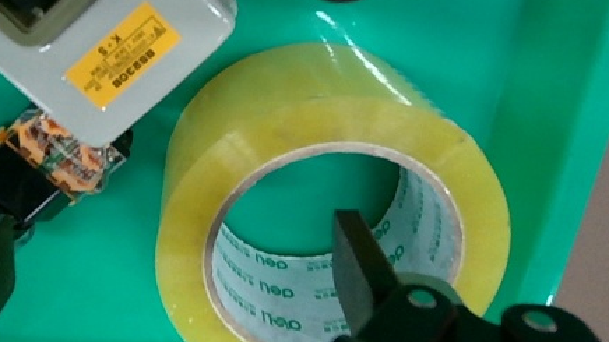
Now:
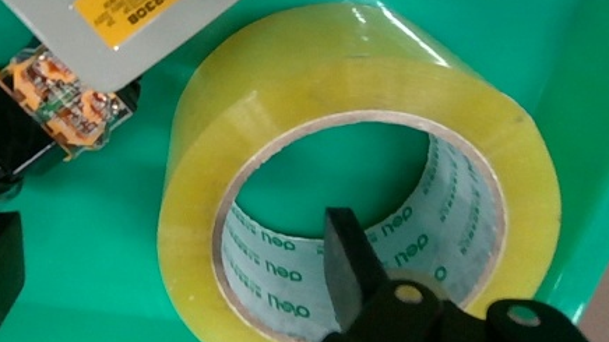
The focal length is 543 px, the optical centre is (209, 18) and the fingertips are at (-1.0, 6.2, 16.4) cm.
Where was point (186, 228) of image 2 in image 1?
[180, 257]
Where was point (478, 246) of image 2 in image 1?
[443, 253]
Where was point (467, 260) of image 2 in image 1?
[435, 266]
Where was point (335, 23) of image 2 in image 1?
[297, 64]
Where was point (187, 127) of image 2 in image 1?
[175, 167]
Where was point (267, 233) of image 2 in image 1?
[260, 255]
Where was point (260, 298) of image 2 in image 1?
[254, 315]
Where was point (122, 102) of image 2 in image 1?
[116, 150]
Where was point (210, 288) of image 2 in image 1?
[206, 310]
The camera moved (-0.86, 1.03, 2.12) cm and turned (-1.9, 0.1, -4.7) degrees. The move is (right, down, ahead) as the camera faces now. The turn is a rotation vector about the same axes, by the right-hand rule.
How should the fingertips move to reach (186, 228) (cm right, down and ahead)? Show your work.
Same point in image 1: (180, 257)
Lens distortion: small
With the camera's turn undone = (180, 257) rotated by (1.9, -0.1, 4.7) degrees = (161, 233)
Disparity in x = 161 − 186 = -25 px
Pixels from centre = 161 − 209 = -48 px
Depth = (focal length × move right − pixels from centre × move ahead) / disparity = (543 × (-0.86) − (-48) × 2.12) / (-25) = (-466.98 − (-101.76)) / (-25) = -365.22 / (-25) = 14.6 cm
Right of the camera = (x − centre x) × depth / focal length = (186 − 209) × 14.6 / 543 = -0.6 cm
Down from the camera = (y − centre y) × depth / focal length = (228 − 18) × 14.6 / 543 = 5.6 cm
From the fingertips = (right, down, depth) − fingertips = (-0.6, 5.6, 14.6) − (-1.0, 6.2, 16.4) = (0.4, -0.6, -1.8) cm
If I closed now, would that point be between the fingertips? yes
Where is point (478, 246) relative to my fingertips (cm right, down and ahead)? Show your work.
Same point in image 1: (443, 253)
Lens distortion: small
With the camera's turn undone = (443, 253) rotated by (1.9, -0.1, 4.7) degrees = (420, 250)
Disparity in x = 420 − 478 = -58 px
Pixels from centre = 420 − 209 = 211 px
Depth = (focal length × move right − pixels from centre × move ahead) / disparity = (543 × (-0.86) − 211 × 2.12) / (-58) = (-466.98 − 447.32) / (-58) = -914.3 / (-58) = 15.8 cm
Right of the camera = (x − centre x) × depth / focal length = (478 − 209) × 15.8 / 543 = 7.8 cm
Down from the camera = (y − centre y) × depth / focal length = (246 − 18) × 15.8 / 543 = 6.6 cm
From the fingertips = (right, down, depth) − fingertips = (7.8, 6.6, 15.8) − (-1.0, 6.2, 16.4) = (8.8, 0.4, -0.6) cm
If I closed now, would that point be between the fingertips? no
